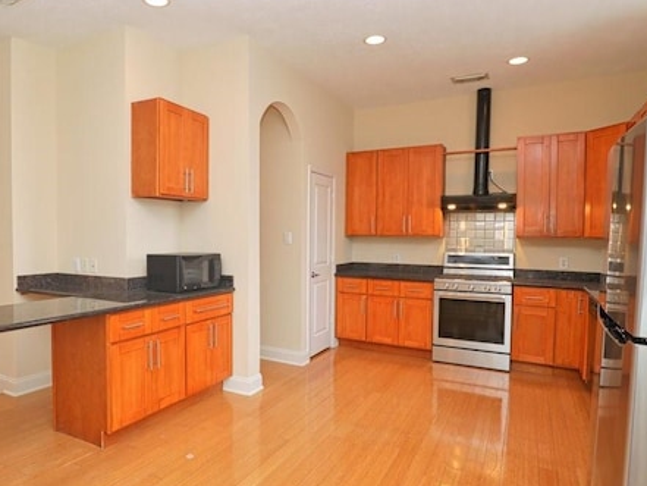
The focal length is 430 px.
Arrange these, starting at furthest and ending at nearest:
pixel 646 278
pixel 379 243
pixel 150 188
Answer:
pixel 379 243 → pixel 150 188 → pixel 646 278

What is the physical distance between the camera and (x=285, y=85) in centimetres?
412

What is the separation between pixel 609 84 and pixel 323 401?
4.25 m

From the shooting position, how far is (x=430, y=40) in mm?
3714

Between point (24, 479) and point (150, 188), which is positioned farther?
point (150, 188)

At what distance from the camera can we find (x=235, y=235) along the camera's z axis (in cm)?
363

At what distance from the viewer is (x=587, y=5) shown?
3233 mm

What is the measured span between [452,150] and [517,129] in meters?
0.69

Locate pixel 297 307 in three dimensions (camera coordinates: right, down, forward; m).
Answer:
(-0.29, 0.68, 4.55)

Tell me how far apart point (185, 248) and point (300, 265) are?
4.07ft

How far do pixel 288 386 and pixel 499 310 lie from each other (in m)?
2.28

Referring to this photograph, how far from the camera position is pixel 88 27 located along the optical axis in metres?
3.22

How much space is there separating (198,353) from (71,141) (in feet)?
6.90

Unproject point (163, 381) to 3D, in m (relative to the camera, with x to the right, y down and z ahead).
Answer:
(-1.15, 0.99, 2.99)

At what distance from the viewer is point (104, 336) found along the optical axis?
2.58 metres

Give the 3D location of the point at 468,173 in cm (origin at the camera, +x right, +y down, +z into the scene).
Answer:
(167, -80, 529)

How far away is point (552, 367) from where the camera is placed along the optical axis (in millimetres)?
4572

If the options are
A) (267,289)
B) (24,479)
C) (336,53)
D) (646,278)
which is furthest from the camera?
(267,289)

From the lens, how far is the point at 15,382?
11.1 feet

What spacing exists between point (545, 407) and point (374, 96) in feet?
11.9

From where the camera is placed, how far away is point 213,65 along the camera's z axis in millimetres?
3647

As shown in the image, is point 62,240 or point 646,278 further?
point 62,240

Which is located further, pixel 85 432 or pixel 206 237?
pixel 206 237
